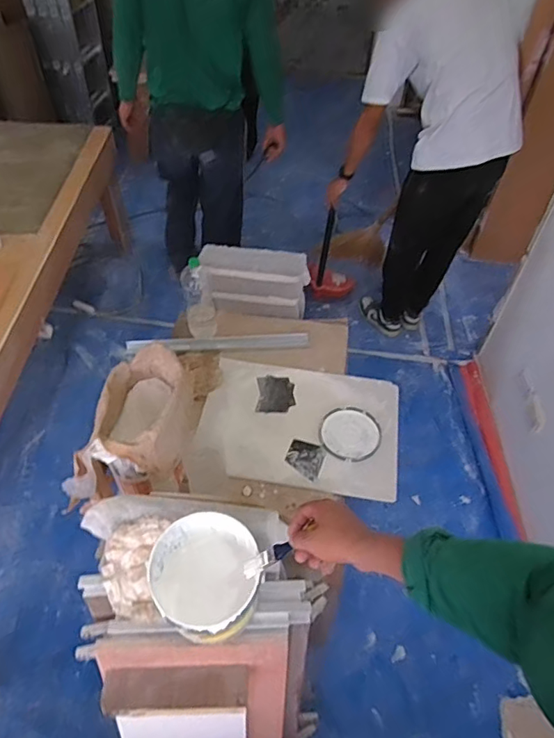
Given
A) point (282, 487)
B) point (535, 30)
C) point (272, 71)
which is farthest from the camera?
point (535, 30)

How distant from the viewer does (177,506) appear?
1.030 metres

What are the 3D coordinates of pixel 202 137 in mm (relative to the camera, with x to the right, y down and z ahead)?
(-290, -896, 1971)

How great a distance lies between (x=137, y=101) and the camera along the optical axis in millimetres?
1979

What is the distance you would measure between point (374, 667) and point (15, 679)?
1.060m

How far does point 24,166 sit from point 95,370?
2.905 feet

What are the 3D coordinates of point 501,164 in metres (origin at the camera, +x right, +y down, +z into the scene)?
(0.829, -0.757, 1.879)

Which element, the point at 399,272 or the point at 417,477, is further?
the point at 399,272

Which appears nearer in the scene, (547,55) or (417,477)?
(417,477)

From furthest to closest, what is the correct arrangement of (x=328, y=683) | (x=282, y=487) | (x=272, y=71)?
(x=272, y=71) > (x=328, y=683) > (x=282, y=487)

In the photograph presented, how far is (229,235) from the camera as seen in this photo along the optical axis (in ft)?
7.539

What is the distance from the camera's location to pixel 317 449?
4.645 feet

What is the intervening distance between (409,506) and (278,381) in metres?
0.755

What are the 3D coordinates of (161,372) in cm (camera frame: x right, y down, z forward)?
(-28.2, 0.9, 123.7)

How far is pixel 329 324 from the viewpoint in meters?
1.719

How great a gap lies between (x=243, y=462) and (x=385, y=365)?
4.021 feet

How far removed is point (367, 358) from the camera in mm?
2426

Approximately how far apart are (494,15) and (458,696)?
199.8 centimetres

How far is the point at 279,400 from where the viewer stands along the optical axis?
1.528 m

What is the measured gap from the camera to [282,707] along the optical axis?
1042 mm

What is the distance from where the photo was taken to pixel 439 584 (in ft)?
1.693

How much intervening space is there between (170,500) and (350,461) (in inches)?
20.81
